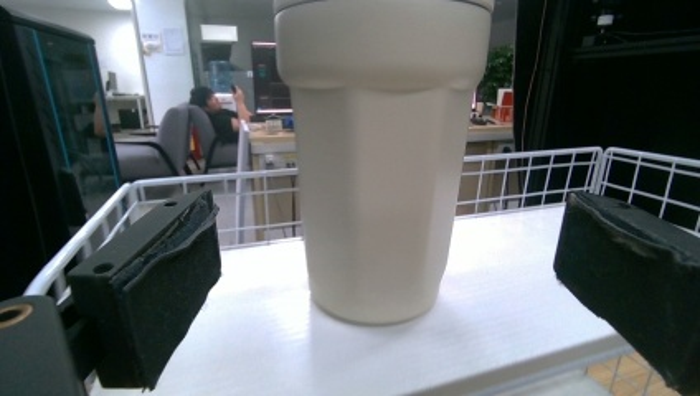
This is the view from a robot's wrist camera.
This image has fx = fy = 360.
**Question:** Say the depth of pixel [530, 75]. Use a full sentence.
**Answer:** From where the picture was taken, pixel [530, 75] is about 137 centimetres away.

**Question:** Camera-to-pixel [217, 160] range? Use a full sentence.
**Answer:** From the lens, pixel [217, 160] is about 343 centimetres away.

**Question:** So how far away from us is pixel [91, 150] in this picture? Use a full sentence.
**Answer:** Pixel [91, 150] is at a depth of 135 centimetres.

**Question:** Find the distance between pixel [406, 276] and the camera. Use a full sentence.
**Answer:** Seen from the camera, pixel [406, 276] lies at a depth of 16 centimetres.

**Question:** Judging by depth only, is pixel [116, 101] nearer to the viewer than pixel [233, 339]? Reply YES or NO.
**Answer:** NO

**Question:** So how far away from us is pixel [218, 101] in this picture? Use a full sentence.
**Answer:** In this image, the depth of pixel [218, 101] is roughly 350 centimetres.

